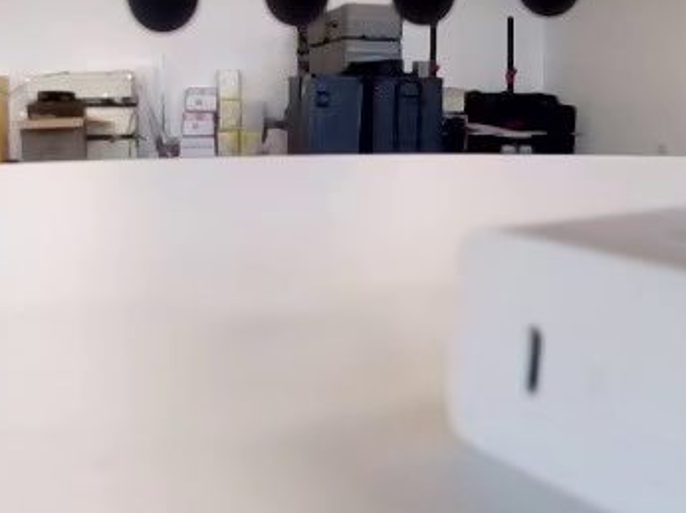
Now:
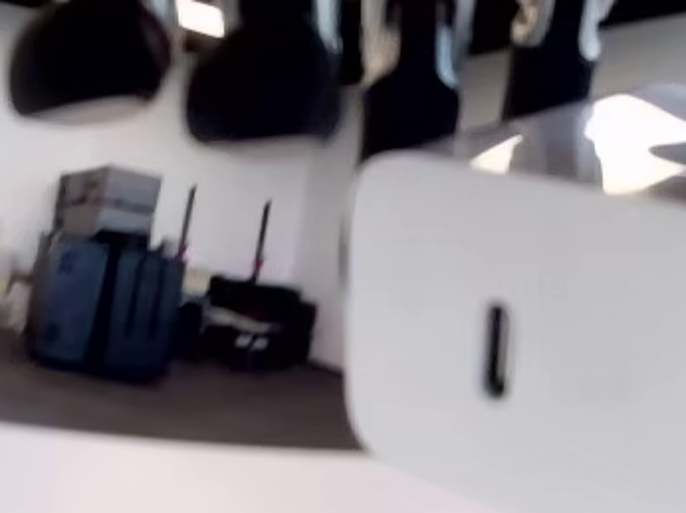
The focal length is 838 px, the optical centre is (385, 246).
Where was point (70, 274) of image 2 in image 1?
[327, 109]
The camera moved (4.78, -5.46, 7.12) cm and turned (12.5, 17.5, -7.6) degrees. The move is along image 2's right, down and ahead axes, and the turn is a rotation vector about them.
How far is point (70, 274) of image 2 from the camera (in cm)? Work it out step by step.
In image 1: (327, 109)
Lens distortion: too large to triangulate
Depth ≈ 451.8 cm
